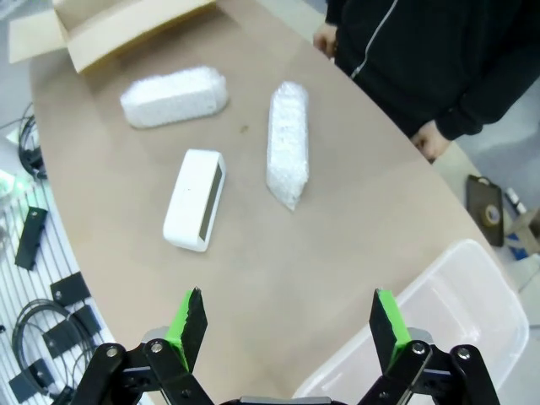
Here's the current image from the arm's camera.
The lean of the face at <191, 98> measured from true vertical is 2°.
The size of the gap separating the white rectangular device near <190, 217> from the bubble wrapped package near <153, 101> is 3.9 inches.
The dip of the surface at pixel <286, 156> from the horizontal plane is 4°.
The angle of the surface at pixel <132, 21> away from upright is 90°.
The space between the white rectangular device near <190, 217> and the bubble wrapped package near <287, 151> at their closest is 2.4 inches.
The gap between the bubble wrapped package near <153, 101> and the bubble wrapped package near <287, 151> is 3.3 inches.
